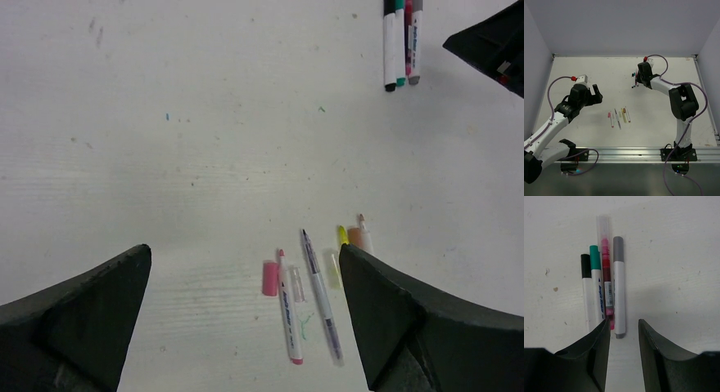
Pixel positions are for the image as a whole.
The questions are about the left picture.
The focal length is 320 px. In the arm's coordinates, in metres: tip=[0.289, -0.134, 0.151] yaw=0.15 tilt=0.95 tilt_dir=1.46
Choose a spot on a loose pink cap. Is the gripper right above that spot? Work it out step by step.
Loose pink cap: pixel (269, 277)
Where the gripper would land: (200, 235)
Gap right in the picture ~ 0.066 m
Gap up in the picture ~ -0.040 m
Picture right, in the arm's axes = (cos(yaw), sin(yaw)) = (cos(0.15), sin(0.15)) = (0.989, 0.149)
Picture up, in the arm's axes = (-sin(yaw), cos(yaw)) = (-0.149, 0.989)
Move = gap right * picture right + gap up * picture up = 0.066 * (0.989, 0.149) + (-0.040) * (-0.149, 0.989) = (0.071, -0.030) m
Target = tip + move = (0.289, -0.134) + (0.071, -0.030) = (0.360, -0.164) m
Length of the move = sqrt(0.071**2 + (-0.030)**2) = 0.077 m
Lined up (within 0.02 m)? 0.077 >= 0.02, so no
